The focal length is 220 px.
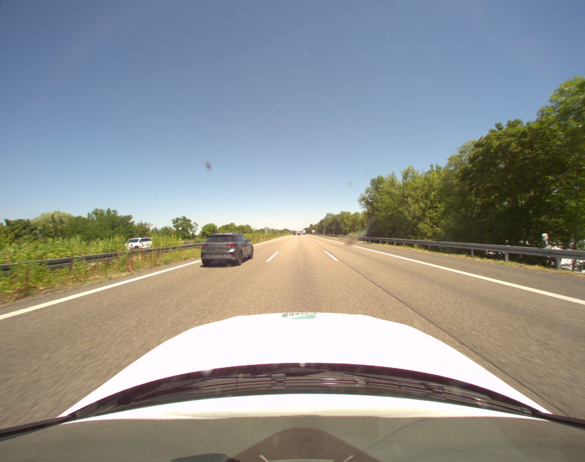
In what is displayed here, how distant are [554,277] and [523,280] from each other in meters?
1.55

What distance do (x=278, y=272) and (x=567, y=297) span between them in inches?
301

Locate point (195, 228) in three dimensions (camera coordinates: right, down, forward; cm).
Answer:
(-2961, -25, 6415)

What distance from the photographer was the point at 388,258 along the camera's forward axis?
12442mm

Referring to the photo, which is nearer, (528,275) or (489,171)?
(528,275)

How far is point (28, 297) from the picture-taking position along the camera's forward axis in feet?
18.1

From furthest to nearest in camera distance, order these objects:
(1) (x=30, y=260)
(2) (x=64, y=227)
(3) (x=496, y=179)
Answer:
1. (2) (x=64, y=227)
2. (3) (x=496, y=179)
3. (1) (x=30, y=260)

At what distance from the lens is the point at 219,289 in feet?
19.7

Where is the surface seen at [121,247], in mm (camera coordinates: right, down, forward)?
(-7923, 809, 9911)

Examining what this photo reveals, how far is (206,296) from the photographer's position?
5306 mm

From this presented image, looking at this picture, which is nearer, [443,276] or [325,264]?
[443,276]

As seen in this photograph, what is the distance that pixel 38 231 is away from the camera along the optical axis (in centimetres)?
2824

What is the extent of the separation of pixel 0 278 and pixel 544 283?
1504cm

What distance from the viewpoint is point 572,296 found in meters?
4.89

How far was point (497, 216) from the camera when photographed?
44.5ft

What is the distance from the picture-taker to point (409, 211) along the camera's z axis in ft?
83.6

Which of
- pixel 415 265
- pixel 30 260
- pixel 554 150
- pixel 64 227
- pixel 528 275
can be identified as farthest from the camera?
pixel 64 227

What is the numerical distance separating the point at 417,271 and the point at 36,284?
11.9 metres

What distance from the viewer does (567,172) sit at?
34.8ft

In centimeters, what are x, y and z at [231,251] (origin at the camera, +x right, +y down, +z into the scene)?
(-270, 90, 912)

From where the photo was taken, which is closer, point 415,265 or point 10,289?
point 10,289

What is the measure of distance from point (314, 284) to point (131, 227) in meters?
46.1

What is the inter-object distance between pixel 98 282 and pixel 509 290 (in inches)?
470
